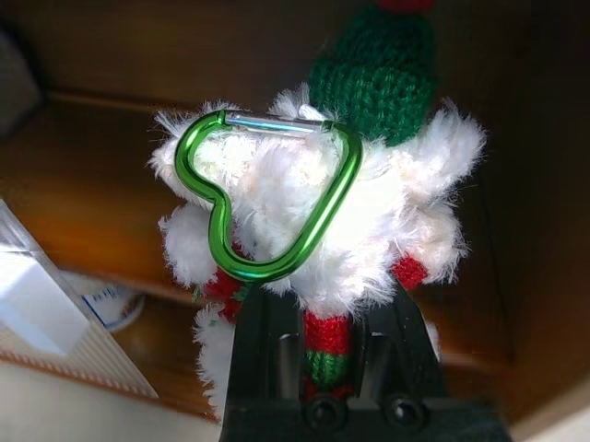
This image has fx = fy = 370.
[request] Next, the distance between the point at (x=253, y=359) and the toy at (x=277, y=189). Give it in mm. Leave out the unit.
[reply] 34
[request] Compute the depth of the point at (x=253, y=359) in camera coordinates. Give it in mm. Leave out the unit.
[reply] 69
[request] The toy at (x=277, y=189) is how far from the camera? Give it in mm. Leave out the unit.
[reply] 76
[request] Estimate how far from the lens the point at (x=277, y=154) is. Give it in mm. Leave out the unit.
[reply] 77
[request] The point at (x=335, y=390) — depth? Give it in mm. Leave out the unit.
[reply] 83
[request] What's the camera's distance to the point at (x=468, y=421)? Give it in mm. Leave out the unit.
[reply] 61
[request] depth from camera for the point at (x=378, y=360)
Give it in mm. Leave out the unit.
[reply] 75
